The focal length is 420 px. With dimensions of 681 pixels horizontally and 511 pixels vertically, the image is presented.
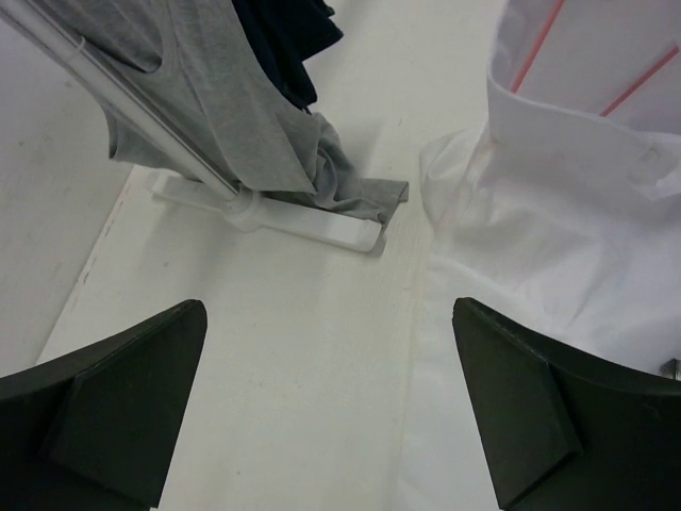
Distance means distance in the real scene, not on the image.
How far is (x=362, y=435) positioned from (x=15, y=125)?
552 millimetres

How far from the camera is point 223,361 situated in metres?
0.46

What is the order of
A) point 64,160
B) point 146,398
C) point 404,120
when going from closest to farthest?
point 146,398 < point 404,120 < point 64,160

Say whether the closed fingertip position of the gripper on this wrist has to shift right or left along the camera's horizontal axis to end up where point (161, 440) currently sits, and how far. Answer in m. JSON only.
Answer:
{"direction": "left", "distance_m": 0.045}

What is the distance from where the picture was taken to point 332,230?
1.452 ft

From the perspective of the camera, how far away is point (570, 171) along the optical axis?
290mm

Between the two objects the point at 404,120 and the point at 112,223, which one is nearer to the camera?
the point at 404,120

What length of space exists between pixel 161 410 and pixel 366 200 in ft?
1.16

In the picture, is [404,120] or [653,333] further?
[404,120]

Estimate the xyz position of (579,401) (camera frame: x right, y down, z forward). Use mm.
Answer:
(41, 24, 72)

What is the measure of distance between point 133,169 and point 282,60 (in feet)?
1.27

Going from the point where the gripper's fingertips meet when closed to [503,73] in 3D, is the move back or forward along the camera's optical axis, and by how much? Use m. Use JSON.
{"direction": "forward", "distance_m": 0.111}

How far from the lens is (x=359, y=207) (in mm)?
445

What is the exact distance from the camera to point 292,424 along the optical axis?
15.84 inches

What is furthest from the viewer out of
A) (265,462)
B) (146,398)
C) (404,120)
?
(404,120)

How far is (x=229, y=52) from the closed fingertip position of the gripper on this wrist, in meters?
0.24

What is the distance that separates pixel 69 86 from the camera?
1.821ft

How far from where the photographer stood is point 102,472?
8.7cm

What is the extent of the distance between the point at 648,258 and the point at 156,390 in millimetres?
381

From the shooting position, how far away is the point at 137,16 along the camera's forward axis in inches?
11.44

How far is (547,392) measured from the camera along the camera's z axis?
8.3 cm

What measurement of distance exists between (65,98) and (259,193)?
31.4cm

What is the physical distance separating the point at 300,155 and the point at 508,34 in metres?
0.21

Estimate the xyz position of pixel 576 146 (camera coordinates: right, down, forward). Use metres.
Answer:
(0.150, -0.074, 0.265)

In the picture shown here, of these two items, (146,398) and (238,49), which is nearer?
(146,398)

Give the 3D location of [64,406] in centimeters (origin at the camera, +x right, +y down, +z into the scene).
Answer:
(-5.1, 2.7, 7.6)

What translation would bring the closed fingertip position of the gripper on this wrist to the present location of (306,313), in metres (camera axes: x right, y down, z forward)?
(-0.033, 0.039, 0.290)
